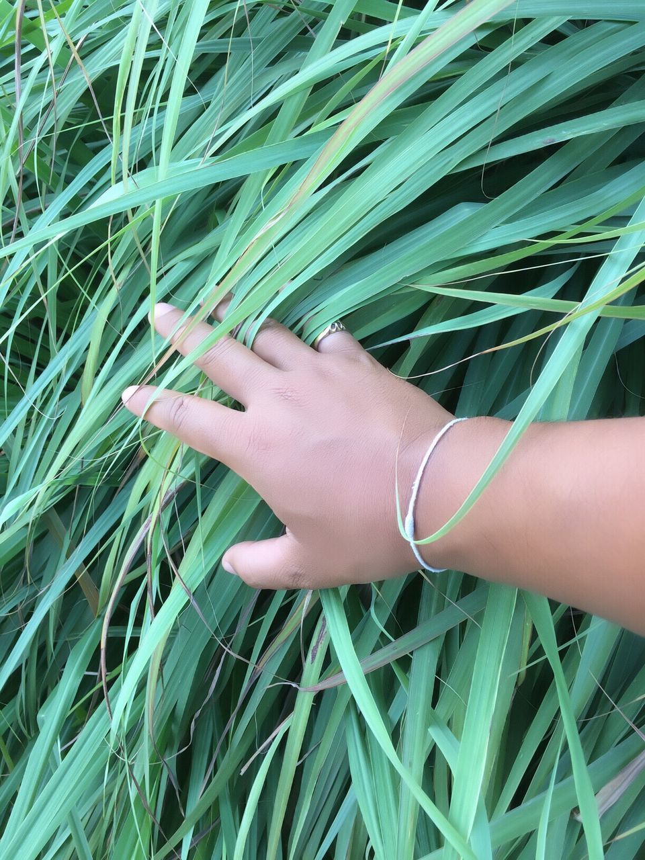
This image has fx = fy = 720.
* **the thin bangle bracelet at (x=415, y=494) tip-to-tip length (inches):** 2.2
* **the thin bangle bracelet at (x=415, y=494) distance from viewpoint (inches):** 11.4
